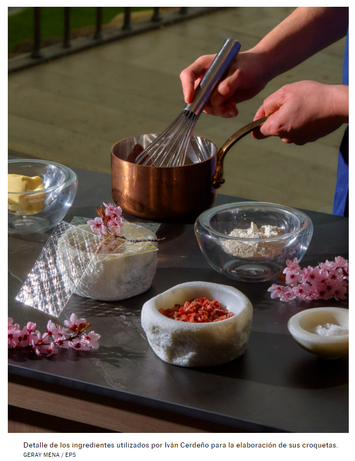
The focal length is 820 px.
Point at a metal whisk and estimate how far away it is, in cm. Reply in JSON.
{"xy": [188, 116], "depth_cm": 126.1}
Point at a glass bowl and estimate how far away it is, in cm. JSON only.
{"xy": [252, 249], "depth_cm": 108.7}
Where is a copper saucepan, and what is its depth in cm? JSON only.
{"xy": [170, 181], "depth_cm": 121.5}
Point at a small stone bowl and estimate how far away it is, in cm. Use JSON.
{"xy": [198, 334], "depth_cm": 93.2}
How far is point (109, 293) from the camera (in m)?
1.054
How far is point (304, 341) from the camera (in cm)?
94.7
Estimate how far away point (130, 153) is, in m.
1.342
